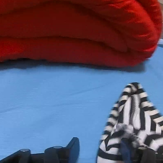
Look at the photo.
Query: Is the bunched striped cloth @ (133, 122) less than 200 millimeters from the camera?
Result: yes
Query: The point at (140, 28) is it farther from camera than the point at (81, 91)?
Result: no
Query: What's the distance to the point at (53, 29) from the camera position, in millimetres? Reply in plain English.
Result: The range from the camera to the point at (53, 29) is 216 millimeters.
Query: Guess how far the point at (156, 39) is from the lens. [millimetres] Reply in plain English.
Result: The point at (156, 39) lies at roughly 246 millimeters from the camera.
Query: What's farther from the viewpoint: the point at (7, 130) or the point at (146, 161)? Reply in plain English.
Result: Seen from the camera, of the point at (7, 130) and the point at (146, 161) the further one is the point at (7, 130).
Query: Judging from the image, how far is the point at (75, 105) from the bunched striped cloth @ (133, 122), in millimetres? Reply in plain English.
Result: The point at (75, 105) and the bunched striped cloth @ (133, 122) sit about 90 millimeters from each other.
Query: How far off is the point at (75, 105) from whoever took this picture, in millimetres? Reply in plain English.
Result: The point at (75, 105) has a depth from the camera of 225 millimeters.
